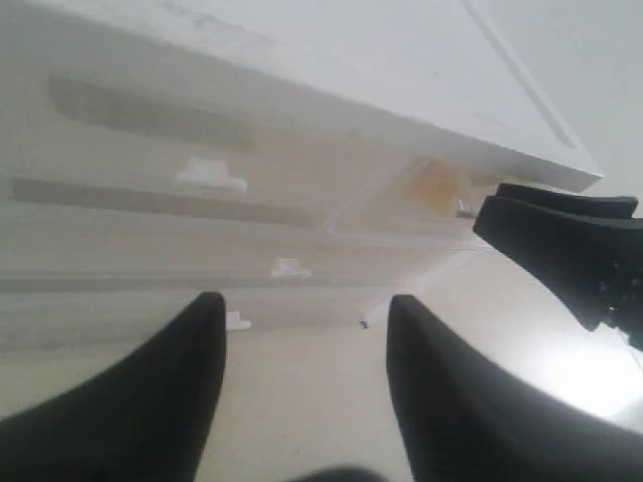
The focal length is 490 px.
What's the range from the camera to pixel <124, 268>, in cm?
25.2 cm
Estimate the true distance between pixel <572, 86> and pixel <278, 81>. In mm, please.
636 mm
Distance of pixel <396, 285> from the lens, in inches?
16.4 in
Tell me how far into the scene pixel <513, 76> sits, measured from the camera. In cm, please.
32.2 cm
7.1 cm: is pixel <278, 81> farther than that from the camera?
yes
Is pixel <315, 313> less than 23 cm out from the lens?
no
